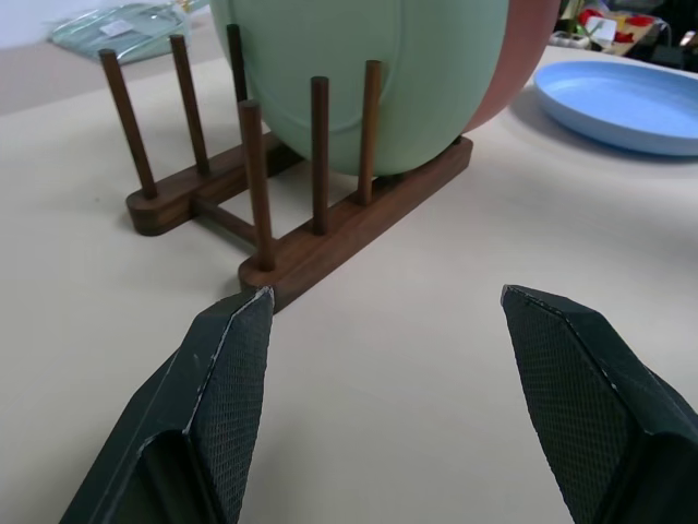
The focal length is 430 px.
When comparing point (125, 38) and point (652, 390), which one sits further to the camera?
point (125, 38)

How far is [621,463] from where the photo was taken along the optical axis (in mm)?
61

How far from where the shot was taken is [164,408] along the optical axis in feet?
0.199

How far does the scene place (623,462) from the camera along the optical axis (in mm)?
60

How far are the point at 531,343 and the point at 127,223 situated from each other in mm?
249

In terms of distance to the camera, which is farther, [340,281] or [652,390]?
[340,281]

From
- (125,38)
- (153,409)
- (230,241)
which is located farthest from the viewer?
(125,38)

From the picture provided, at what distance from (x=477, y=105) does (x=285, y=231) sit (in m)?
0.129

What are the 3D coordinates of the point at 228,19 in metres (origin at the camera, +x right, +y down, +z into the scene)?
(-0.068, -0.139, 0.241)

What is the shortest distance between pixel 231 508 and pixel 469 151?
0.977ft

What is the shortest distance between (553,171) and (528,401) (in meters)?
0.288

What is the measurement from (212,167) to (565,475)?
0.259m

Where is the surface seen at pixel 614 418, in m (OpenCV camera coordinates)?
(0.038, 0.022, 0.062)

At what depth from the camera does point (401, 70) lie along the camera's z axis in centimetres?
19.8

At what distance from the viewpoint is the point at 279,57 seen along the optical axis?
0.771ft

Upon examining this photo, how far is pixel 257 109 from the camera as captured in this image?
16.0 cm

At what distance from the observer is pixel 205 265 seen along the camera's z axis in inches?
9.30

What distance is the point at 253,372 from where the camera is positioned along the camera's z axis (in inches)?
3.45

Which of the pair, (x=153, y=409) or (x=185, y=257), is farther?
(x=185, y=257)

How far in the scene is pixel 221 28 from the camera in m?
0.250

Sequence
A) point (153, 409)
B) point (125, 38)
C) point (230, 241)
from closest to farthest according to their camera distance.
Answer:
1. point (153, 409)
2. point (230, 241)
3. point (125, 38)

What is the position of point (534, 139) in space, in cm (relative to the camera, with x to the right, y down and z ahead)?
(16.2, -10.9, 37.4)

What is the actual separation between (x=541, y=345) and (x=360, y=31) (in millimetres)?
174
